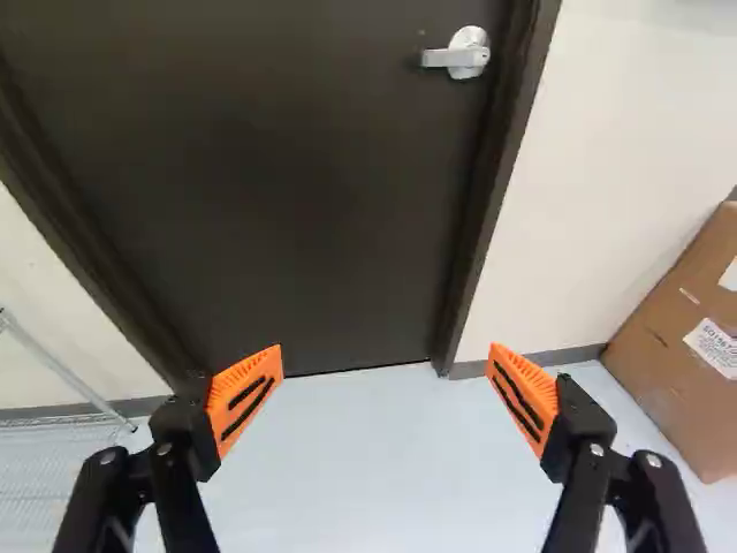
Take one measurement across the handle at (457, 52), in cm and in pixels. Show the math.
True size ≈ 11.6 cm
Edges: (422, 52), (489, 52)
Size in pixels = 489 − 422 = 67 px
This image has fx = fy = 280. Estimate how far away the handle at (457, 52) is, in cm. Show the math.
Distance from the camera = focal length × true size ÷ size in pixels = 280 × 11.6 ÷ 67 = 48.5 cm
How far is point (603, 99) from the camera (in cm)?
58.9
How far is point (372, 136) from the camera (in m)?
0.584
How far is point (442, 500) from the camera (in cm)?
76.7
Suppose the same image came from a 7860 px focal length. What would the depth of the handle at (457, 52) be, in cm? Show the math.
Distance from the camera = focal length × true size ÷ size in pixels = 7860 × 11.6 ÷ 67 = 1360.8 cm
